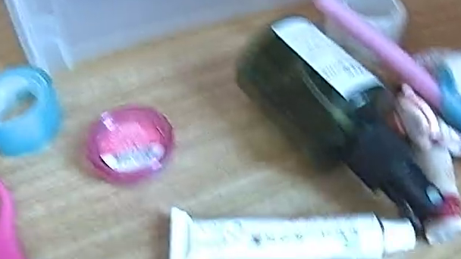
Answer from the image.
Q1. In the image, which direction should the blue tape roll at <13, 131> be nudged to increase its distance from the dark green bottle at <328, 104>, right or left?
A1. left

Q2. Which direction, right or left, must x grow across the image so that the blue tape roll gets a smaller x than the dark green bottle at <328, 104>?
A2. right

